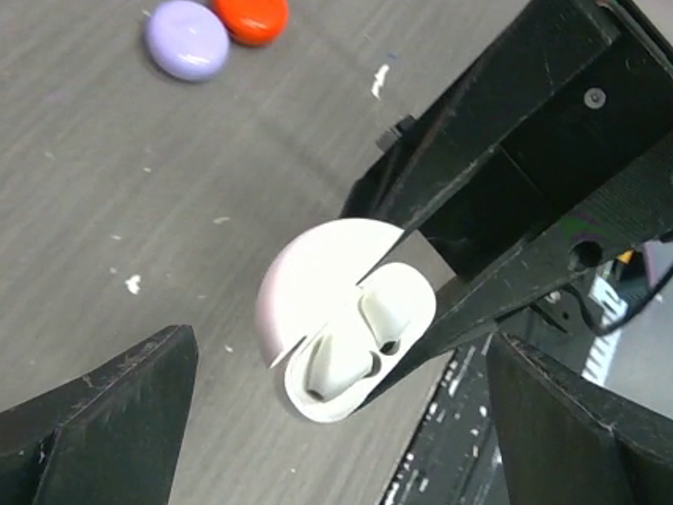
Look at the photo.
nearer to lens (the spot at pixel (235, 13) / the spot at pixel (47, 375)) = the spot at pixel (47, 375)
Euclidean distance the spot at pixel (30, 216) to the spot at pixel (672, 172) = 293mm
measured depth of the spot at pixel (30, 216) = 319mm
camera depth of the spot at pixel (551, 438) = 102mm
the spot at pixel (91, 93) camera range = 352mm
